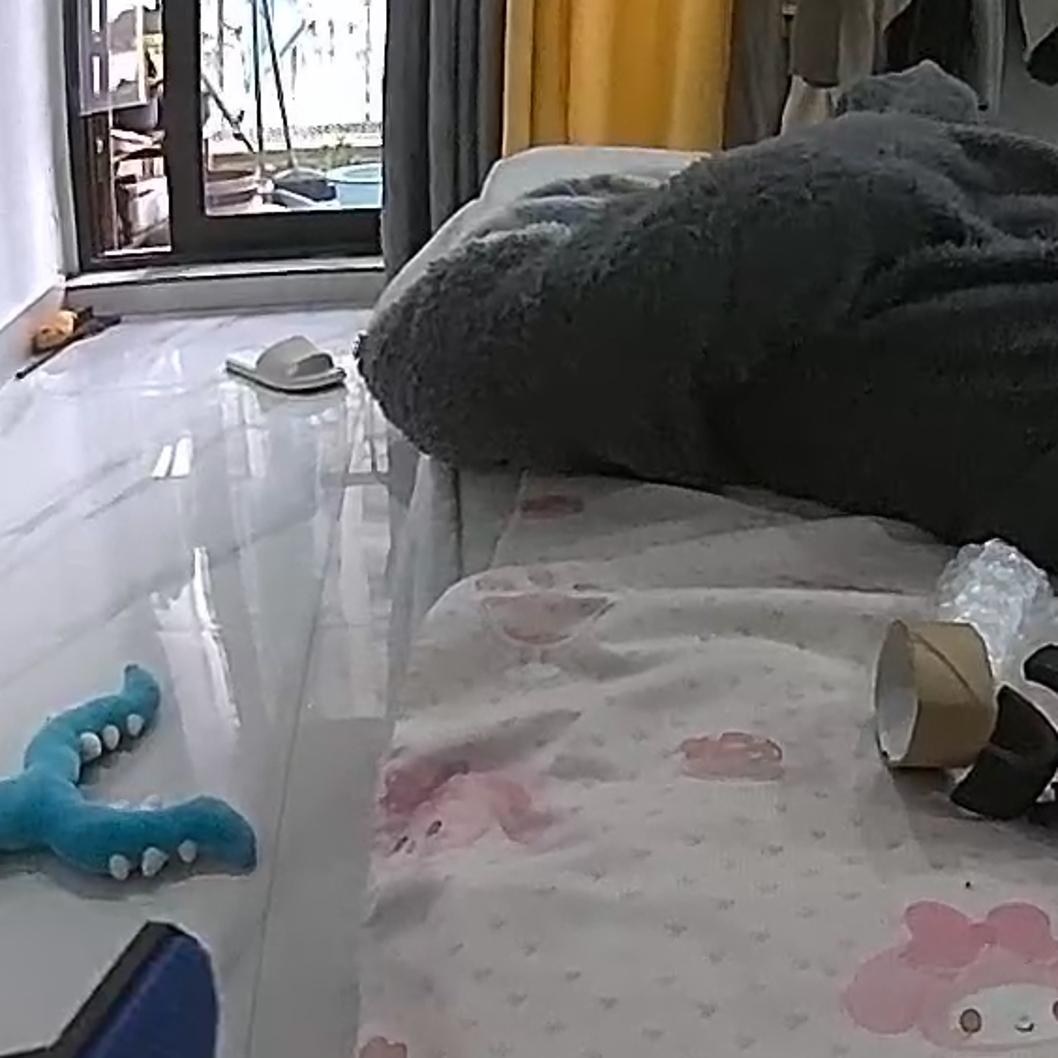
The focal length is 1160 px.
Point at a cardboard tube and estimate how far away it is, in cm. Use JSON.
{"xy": [933, 672], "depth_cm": 29.9}
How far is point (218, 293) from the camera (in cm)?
212.2
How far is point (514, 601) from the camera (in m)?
0.392
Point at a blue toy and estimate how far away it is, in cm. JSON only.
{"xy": [36, 809], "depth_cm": 84.3}
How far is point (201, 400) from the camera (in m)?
1.722
